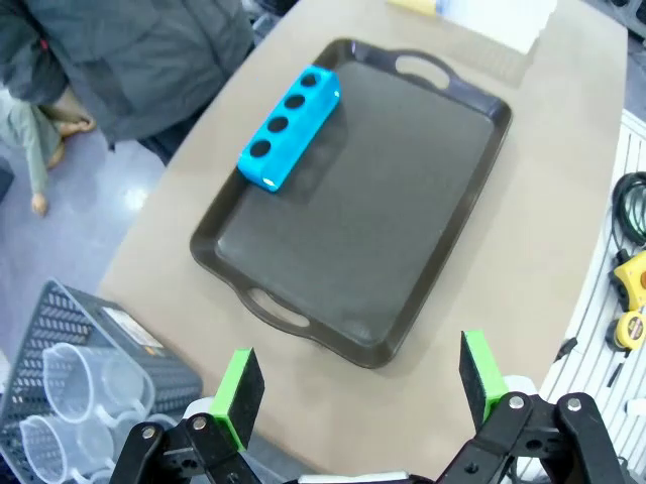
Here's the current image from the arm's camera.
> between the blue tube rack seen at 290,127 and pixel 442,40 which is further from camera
Pixel 442,40 is more distant.
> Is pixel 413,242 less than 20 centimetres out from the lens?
Nope.
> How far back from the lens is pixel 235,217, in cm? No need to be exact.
Approximately 47 centimetres.
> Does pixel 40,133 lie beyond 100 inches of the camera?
Nope.
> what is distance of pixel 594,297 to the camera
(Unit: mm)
It's roughly 491 millimetres from the lens.
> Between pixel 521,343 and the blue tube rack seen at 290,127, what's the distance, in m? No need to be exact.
Just about 0.38 metres.
